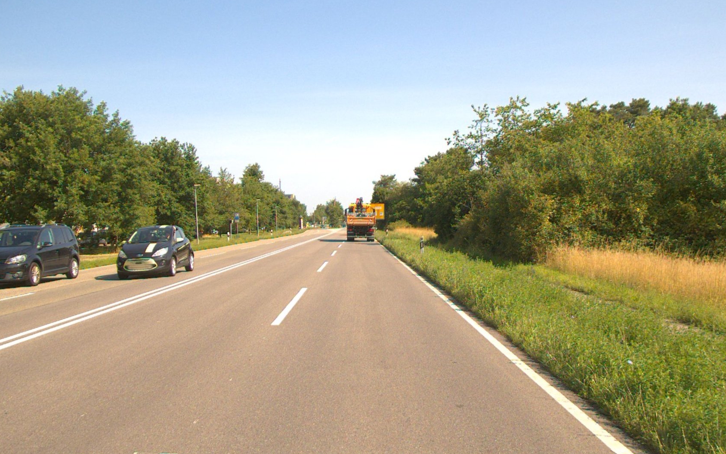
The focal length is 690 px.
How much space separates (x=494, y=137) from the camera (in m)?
51.0

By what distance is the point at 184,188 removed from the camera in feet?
237

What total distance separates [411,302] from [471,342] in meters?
4.69

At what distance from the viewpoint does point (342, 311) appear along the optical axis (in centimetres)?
1219

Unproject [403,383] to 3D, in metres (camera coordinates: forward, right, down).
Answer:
(6.81, 0.40, 1.46)

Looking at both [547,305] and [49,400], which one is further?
[547,305]

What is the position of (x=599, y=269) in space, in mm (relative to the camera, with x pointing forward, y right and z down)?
(18741, 6414, 1093)

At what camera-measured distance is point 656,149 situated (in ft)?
89.5

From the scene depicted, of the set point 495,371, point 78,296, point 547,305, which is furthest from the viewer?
point 78,296

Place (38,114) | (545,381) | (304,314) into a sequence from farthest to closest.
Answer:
(38,114) > (304,314) > (545,381)

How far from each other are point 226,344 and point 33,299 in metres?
8.23

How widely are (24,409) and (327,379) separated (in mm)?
2690

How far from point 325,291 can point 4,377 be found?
9.30m

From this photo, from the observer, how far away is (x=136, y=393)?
6246mm

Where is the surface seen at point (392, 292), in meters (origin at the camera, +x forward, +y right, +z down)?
(15.81, 0.68, 1.42)

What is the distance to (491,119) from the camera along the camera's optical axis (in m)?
53.3

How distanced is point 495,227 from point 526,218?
670 centimetres

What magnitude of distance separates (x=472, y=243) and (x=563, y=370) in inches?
1267

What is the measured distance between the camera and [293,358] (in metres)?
8.01

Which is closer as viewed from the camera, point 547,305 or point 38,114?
point 547,305

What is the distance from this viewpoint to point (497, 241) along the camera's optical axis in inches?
1297

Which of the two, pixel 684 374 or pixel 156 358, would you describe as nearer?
pixel 684 374

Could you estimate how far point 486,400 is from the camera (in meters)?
6.21
